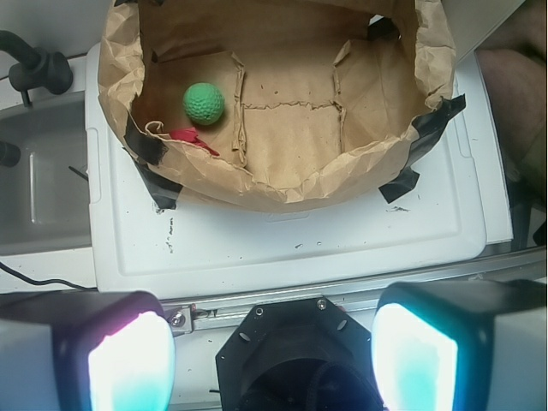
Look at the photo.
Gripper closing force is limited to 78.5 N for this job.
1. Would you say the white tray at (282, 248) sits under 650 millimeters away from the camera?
yes
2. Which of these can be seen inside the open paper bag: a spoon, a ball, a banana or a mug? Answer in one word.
Ball
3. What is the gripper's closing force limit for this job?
The closing force limit is 78.5 N.
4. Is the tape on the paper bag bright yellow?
No, it's black.
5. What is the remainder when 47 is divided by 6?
The remainder is 5.
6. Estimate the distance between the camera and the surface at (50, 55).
It's about 301 millimeters away.
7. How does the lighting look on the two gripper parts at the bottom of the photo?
They glow very brightly, with washed-out white, cyan and pinkish light.
